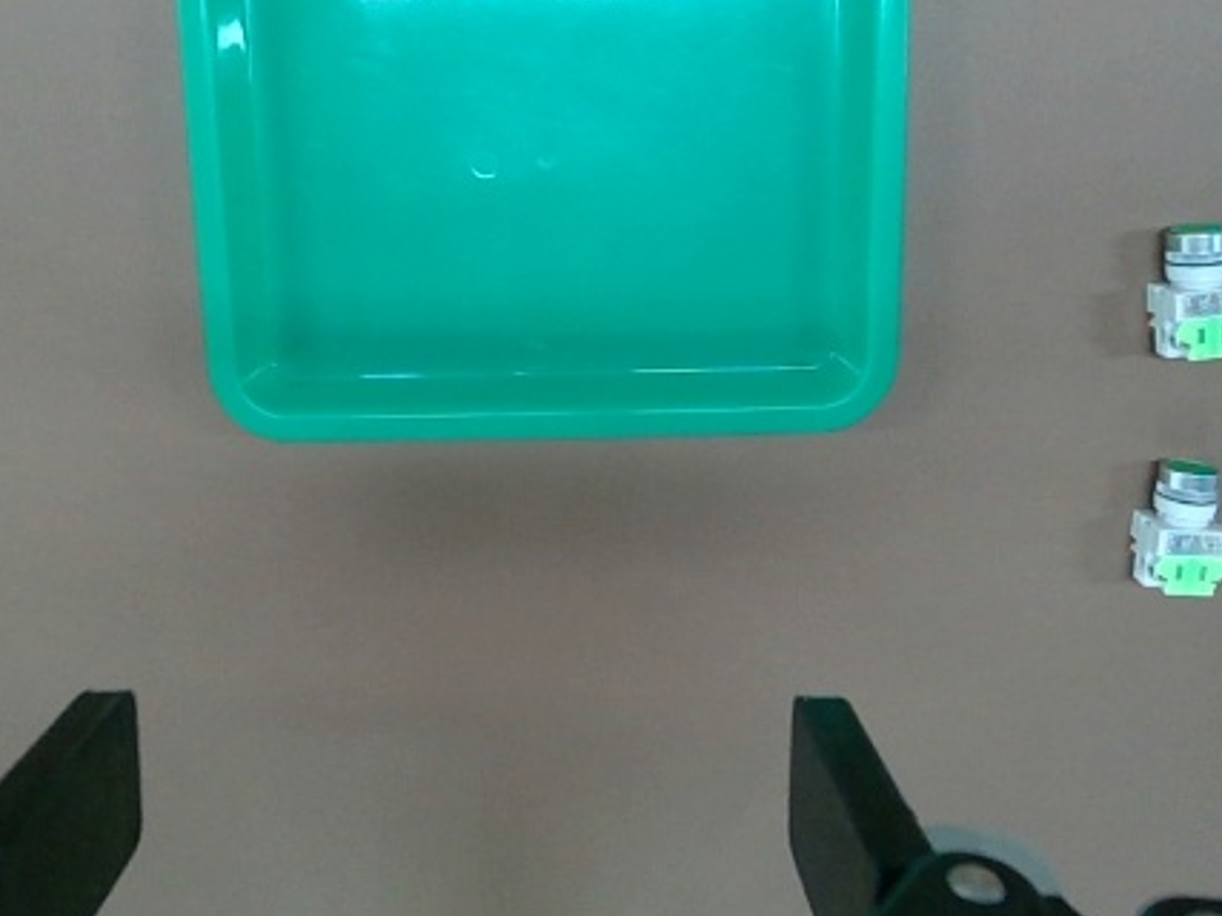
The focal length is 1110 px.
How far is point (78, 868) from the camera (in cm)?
13.1
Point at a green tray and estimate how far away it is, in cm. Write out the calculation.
Pixel: (550, 133)
Endpoints: (194, 159), (903, 143)
Size in the image = sqrt((903 - 194)^2 + (159 - 143)^2) = 709 px
Actual size: about 32.8 cm
Distance = focal length * actual size / size in the image = 1110 * 32.8 / 709 = 51.4 cm
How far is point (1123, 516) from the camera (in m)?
0.569
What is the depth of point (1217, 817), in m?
0.601
